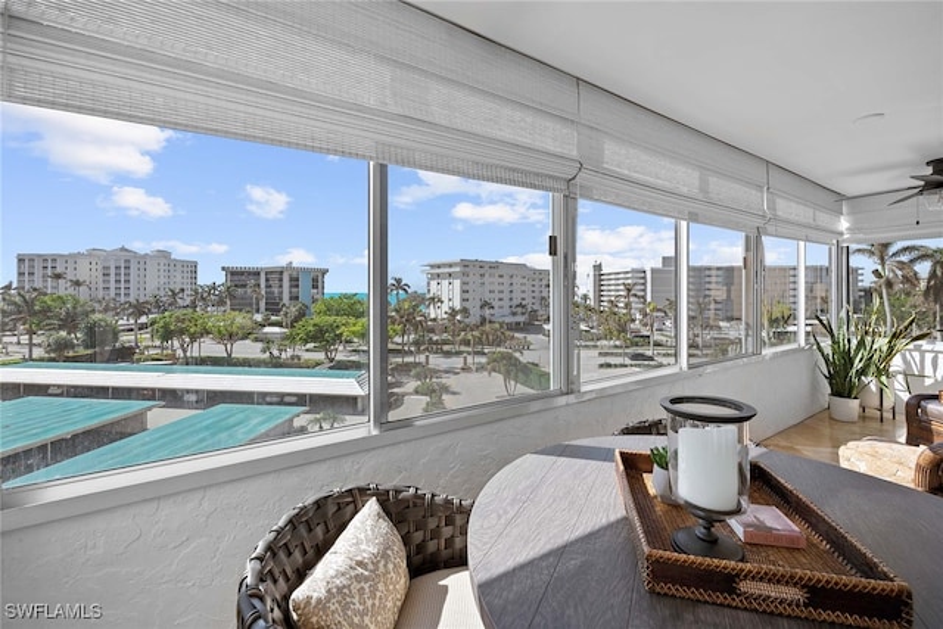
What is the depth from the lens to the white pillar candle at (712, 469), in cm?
85.1
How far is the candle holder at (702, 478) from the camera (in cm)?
86.4
